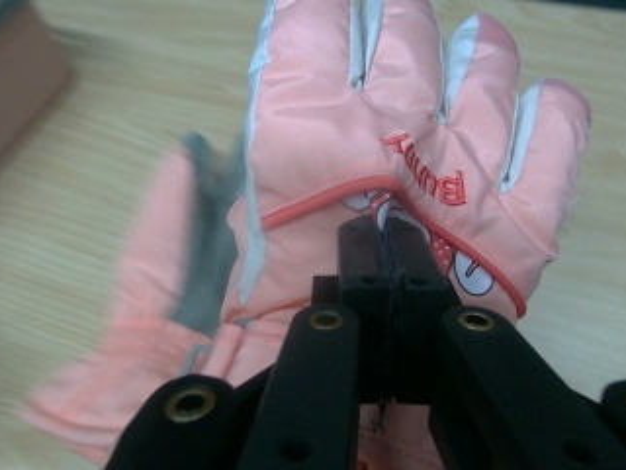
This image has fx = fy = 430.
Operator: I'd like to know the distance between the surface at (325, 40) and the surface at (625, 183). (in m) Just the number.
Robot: 0.262
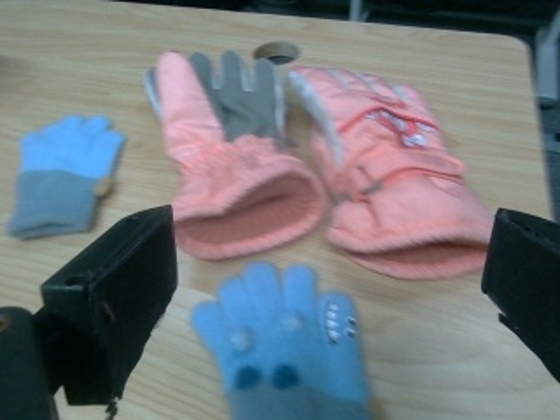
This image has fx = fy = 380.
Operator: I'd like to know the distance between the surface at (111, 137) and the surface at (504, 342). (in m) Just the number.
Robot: 0.322
